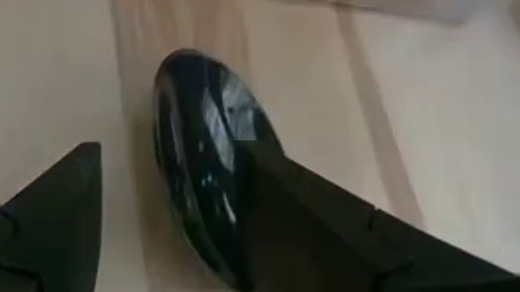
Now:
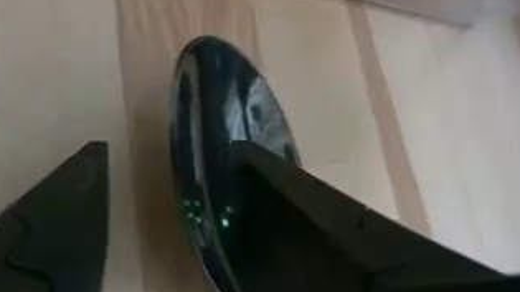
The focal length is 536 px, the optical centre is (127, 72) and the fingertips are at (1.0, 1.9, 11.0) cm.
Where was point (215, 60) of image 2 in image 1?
[192, 70]
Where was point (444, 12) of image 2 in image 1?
[435, 10]
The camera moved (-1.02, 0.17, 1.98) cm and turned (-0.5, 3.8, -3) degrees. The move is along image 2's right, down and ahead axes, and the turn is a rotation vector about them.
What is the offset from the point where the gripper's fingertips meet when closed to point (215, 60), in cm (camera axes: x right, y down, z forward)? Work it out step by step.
Match in image 1: (192, 70)
Lens distortion: small
With the camera's turn undone = (192, 70) rotated by (0.5, -3.8, 3) degrees = (156, 68)
Shift in x = 156 - 215 = -59 px
Pixels from centre = 156 - 127 = 29 px
Depth = (focal length * move right - pixels from centre * move ahead) / shift = (536 * (-1.02) - 29 * 1.98) / (-59) = (-546.72 - 57.42) / (-59) = -604.14 / (-59) = 10.2 cm
Right of the camera = (x - centre x) * depth / focal length = (215 - 127) * 10.2 / 536 = 1.7 cm
Down from the camera = (y - centre y) * depth / focal length = (60 - 72) * 10.2 / 536 = -0.2 cm
Offset = (right, down, depth) - fingertips = (1.7, -0.2, 10.2) - (1.0, 1.9, 11.0) = (0.7, -2.1, -0.8) cm
Between the fingers? no
